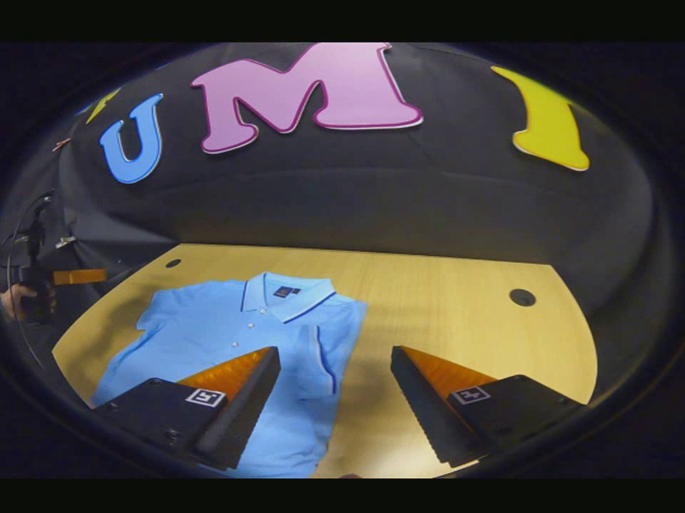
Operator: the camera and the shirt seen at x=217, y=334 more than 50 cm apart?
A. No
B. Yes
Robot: A. No
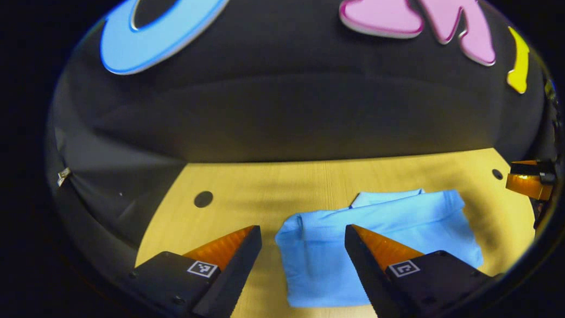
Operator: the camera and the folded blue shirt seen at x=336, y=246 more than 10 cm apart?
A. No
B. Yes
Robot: B. Yes
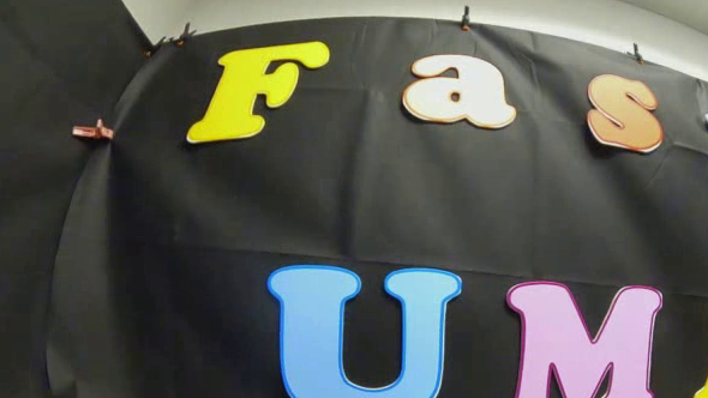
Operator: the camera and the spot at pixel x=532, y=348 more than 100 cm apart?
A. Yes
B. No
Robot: B. No
